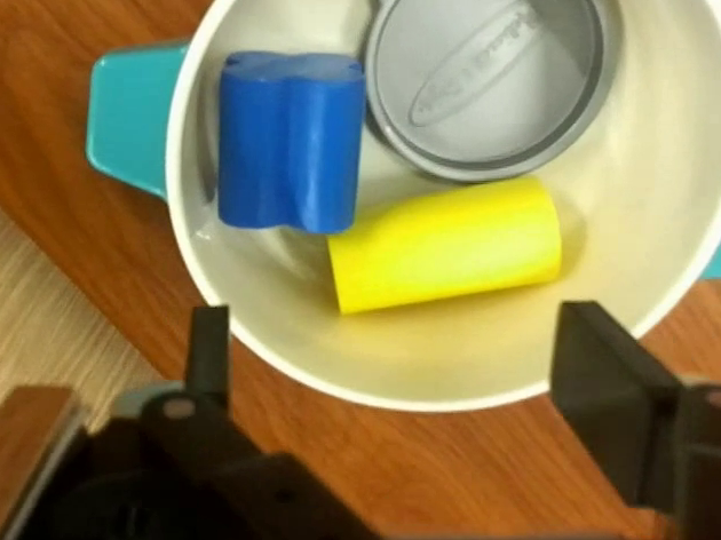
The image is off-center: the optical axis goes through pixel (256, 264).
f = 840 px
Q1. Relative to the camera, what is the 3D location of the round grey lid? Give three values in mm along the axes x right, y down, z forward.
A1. (66, -61, 228)

